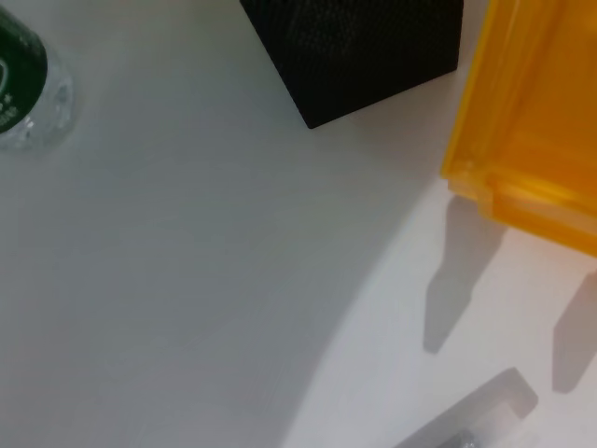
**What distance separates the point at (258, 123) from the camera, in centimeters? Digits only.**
26.4

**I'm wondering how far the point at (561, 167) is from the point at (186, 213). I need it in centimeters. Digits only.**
16.2

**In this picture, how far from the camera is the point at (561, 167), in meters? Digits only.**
0.229

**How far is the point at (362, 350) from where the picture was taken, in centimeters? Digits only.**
23.1

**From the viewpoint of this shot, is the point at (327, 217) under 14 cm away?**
No.

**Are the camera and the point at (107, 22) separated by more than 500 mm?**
No.

